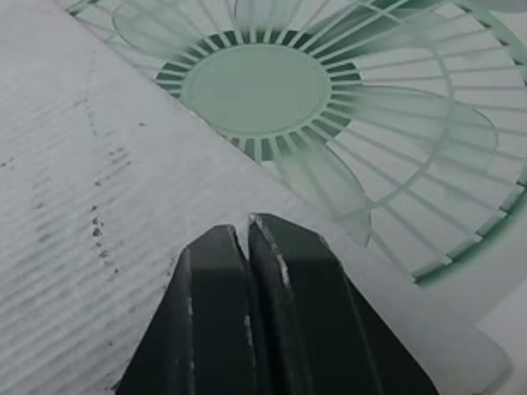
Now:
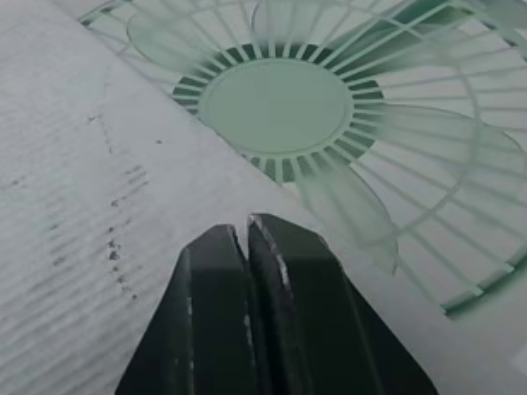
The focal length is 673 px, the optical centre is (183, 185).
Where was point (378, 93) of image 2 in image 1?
[356, 74]
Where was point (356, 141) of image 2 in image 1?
[333, 120]
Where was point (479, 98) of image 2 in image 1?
[453, 77]
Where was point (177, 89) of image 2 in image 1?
[160, 75]
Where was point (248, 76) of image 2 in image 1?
[230, 61]
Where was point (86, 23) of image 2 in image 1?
[73, 13]
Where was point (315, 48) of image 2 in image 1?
[295, 33]
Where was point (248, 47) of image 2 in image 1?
[230, 33]
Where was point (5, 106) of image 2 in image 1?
out of view
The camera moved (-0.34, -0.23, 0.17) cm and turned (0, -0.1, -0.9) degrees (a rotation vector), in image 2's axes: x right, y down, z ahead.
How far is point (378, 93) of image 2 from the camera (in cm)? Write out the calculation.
Same point in image 1: (356, 74)
Lens distortion: small
With the camera's turn undone = (356, 74) rotated by (0, 0.1, 0.9) degrees = (359, 77)
Disparity in x = 359 - 378 = -19 px
Pixels from centre = 359 - 183 = 176 px
Depth = (focal length * move right - pixels from centre * move ahead) / disparity = (673 * (-0.34) - 176 * 0.17) / (-19) = (-228.82 - 29.92) / (-19) = -258.74 / (-19) = 13.6 cm
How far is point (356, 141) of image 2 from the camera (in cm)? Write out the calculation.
Same point in image 1: (333, 120)
Lens distortion: small
With the camera's turn undone = (333, 120) rotated by (0, 0.1, 0.9) degrees = (335, 122)
Disparity in x = 335 - 356 = -21 px
Pixels from centre = 335 - 183 = 152 px
Depth = (focal length * move right - pixels from centre * move ahead) / disparity = (673 * (-0.34) - 152 * 0.17) / (-21) = (-228.82 - 25.84) / (-21) = -254.66 / (-21) = 12.1 cm
